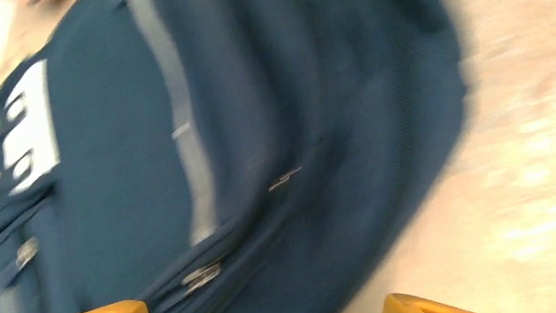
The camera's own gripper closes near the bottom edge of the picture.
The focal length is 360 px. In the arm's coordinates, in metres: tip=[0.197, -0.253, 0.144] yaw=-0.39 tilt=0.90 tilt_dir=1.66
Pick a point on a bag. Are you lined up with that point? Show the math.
Bag: pixel (222, 138)
Going straight down, the gripper lands at: (316, 308)
Gap right in the image ≈ -0.039 m
Gap up in the image ≈ 0.071 m
Image right, in the arm's axes = (cos(yaw), sin(yaw)) = (cos(-0.39), sin(-0.39)) = (0.925, -0.380)
Image up, in the arm's axes = (-sin(yaw), cos(yaw)) = (0.380, 0.925)
Move = gap right × image right + gap up × image up = -0.039 × (0.925, -0.380) + 0.071 × (0.380, 0.925) = (-0.009, 0.080) m
New position = tip + move = (0.197, -0.253) + (-0.009, 0.080) = (0.188, -0.173) m
Distance to move = √((-0.009)² + 0.080²) = 0.081 m
Lined up (within 0.02 m)? 0.081 ≥ 0.02, so no
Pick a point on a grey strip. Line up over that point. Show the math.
Grey strip: pixel (190, 146)
Going straight down, the gripper lands at: (316, 308)
Gap right in the image ≈ -0.060 m
Gap up in the image ≈ 0.074 m
Image right, in the arm's axes = (cos(yaw), sin(yaw)) = (cos(-0.39), sin(-0.39)) = (0.925, -0.380)
Image up, in the arm's axes = (-sin(yaw), cos(yaw)) = (0.380, 0.925)
Move = gap right × image right + gap up × image up = -0.060 × (0.925, -0.380) + 0.074 × (0.380, 0.925) = (-0.027, 0.091) m
New position = tip + move = (0.197, -0.253) + (-0.027, 0.091) = (0.170, -0.162) m
Distance to move = √((-0.027)² + 0.091²) = 0.095 m
Lined up before moving (within 0.02 m)? 0.095 ≥ 0.02, so no
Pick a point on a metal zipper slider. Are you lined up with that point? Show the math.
Metal zipper slider: pixel (202, 275)
Going straight down, the gripper lands at: (316, 308)
Gap right in the image ≈ -0.055 m
Gap up in the image ≈ 0.013 m
Image right, in the arm's axes = (cos(yaw), sin(yaw)) = (cos(-0.39), sin(-0.39)) = (0.925, -0.380)
Image up, in the arm's axes = (-sin(yaw), cos(yaw)) = (0.380, 0.925)
Move = gap right × image right + gap up × image up = -0.055 × (0.925, -0.380) + 0.013 × (0.380, 0.925) = (-0.046, 0.033) m
New position = tip + move = (0.197, -0.253) + (-0.046, 0.033) = (0.151, -0.220) m
Distance to move = √((-0.046)² + 0.033²) = 0.057 m
Lined up (within 0.02 m)? 0.057 ≥ 0.02, so no
